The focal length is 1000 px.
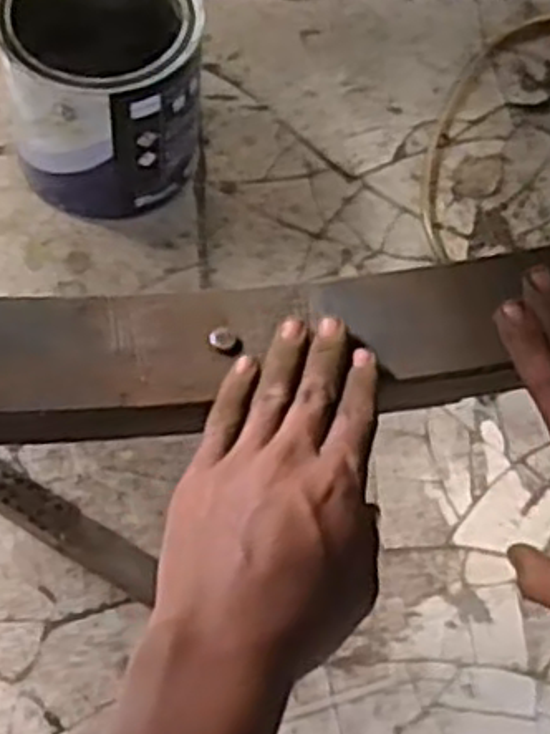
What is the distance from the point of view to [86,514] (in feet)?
2.305

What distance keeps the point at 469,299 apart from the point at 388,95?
0.443m

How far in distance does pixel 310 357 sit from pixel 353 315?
42mm

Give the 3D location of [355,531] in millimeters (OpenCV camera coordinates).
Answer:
(33, 68, 417)

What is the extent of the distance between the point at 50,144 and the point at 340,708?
44.6 cm

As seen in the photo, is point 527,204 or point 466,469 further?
point 527,204

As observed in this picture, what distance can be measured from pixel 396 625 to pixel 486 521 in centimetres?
10.1

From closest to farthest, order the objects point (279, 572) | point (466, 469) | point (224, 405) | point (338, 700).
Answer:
point (279, 572)
point (224, 405)
point (338, 700)
point (466, 469)

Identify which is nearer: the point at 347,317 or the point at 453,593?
the point at 347,317

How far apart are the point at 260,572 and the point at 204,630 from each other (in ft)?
0.113

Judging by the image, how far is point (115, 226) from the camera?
2.640 feet

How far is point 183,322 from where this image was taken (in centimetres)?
49.9

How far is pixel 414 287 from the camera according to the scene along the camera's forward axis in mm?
514

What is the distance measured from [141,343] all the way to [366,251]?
0.373 m

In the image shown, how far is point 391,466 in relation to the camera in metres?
0.746

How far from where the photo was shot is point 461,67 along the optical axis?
90.8 centimetres

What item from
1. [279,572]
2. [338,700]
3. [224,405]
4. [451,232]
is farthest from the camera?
[451,232]

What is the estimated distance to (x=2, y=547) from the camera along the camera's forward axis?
2.262 feet

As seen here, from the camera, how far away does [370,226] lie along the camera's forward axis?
0.832 metres

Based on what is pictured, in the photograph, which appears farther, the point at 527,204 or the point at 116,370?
the point at 527,204

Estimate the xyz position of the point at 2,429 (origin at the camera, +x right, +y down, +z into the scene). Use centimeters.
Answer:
(-13.1, 3.0, 48.0)

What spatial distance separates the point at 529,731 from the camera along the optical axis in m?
0.662

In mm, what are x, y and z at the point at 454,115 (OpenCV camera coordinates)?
(156, -219, 882)
